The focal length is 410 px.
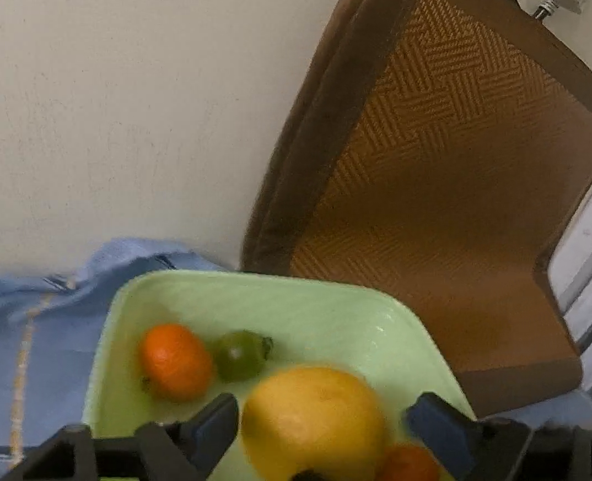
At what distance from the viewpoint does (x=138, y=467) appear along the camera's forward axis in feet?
0.271

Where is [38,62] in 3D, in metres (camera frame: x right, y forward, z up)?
(-0.134, 0.168, 0.098)

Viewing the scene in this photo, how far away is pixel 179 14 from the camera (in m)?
0.184

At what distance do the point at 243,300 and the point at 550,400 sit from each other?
0.275m

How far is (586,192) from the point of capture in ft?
1.229

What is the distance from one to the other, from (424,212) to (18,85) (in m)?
0.279

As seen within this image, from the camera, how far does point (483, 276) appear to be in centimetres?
35.3

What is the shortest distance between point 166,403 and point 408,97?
0.213 m

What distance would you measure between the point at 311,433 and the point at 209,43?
7.57 inches

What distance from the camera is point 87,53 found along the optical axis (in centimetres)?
17.8

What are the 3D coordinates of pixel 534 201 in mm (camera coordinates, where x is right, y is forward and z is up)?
(221, 338, 43)

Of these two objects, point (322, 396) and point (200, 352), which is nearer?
point (322, 396)

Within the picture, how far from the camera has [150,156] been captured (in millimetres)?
226

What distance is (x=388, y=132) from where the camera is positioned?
0.791 feet

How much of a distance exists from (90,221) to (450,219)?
0.259 meters

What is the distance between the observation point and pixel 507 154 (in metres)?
0.285

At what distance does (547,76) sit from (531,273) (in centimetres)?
24.0

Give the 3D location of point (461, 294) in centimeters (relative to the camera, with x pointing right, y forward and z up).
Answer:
(14.3, 33.6, -4.5)

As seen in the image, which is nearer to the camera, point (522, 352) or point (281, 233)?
point (281, 233)

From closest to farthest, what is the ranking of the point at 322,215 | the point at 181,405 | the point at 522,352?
the point at 181,405
the point at 322,215
the point at 522,352

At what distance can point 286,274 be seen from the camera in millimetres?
291

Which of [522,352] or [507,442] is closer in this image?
[507,442]

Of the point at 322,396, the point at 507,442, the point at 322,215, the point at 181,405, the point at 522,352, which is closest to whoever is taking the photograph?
the point at 507,442
